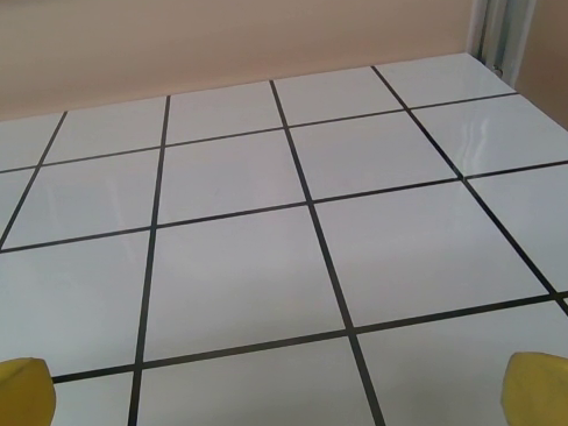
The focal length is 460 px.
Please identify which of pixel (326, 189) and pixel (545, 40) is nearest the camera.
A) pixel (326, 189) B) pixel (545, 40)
A
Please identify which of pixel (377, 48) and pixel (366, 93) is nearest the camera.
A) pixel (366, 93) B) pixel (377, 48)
A
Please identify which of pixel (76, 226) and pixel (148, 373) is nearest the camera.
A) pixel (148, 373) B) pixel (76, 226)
A
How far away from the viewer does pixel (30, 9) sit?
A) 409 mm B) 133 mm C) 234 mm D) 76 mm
A
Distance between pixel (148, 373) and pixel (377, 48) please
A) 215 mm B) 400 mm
B
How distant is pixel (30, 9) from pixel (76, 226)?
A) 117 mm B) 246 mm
B
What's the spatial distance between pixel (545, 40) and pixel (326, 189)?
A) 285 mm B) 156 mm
A
